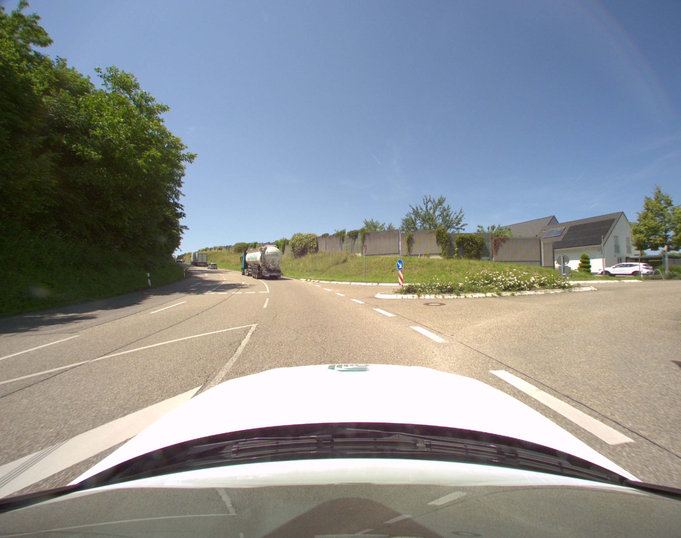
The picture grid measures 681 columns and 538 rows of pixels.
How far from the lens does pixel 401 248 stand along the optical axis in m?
30.4

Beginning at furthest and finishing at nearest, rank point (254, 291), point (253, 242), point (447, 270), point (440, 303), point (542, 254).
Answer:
1. point (253, 242)
2. point (542, 254)
3. point (447, 270)
4. point (254, 291)
5. point (440, 303)

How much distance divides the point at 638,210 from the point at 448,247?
55.6ft

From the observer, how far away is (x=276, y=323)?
7.12 meters

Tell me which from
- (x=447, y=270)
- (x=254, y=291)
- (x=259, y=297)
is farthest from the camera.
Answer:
(x=447, y=270)

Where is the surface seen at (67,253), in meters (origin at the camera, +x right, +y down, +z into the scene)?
(-14.80, -0.72, 13.59)

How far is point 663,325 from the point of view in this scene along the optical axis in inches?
227

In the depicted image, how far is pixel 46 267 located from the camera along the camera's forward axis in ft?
40.4

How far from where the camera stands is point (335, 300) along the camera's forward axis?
11.6 m

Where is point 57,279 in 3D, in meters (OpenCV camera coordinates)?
(-13.92, 0.56, 12.32)

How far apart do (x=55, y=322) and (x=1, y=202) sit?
812 centimetres

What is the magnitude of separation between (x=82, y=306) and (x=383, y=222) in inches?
1453

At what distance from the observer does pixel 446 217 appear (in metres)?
32.1

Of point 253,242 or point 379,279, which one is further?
point 253,242

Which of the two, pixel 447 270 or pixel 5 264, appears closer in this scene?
pixel 5 264

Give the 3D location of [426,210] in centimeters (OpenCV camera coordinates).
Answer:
(1027, -719, 3228)

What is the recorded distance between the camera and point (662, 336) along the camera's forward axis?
16.2ft

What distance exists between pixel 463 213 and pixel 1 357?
35989 mm

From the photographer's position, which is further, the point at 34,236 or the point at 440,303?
the point at 34,236

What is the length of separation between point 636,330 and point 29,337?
13753 millimetres

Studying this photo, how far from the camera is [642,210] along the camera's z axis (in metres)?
23.1

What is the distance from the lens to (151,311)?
30.8 ft

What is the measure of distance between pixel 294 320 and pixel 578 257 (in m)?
45.1
